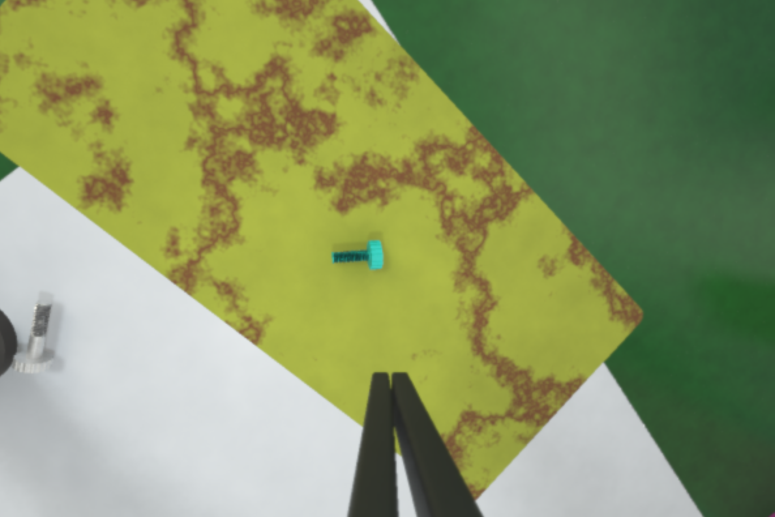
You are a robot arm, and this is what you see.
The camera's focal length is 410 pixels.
Lining up with the bolt @ (367, 255) — what's the left/right and up/down move for the gripper? Answer: Left by 0.2 inches / up by 0.7 inches
To point the jaws dead-on at the spot at pixel (170, 458), how much should they move horizontally and vertically in the tool frame? Answer: Left by 8.1 inches / down by 7.6 inches
Suppose you drive the end effector forward by 20 inches. Would you still come up short of the bolt @ (367, 255)? Answer: Nope
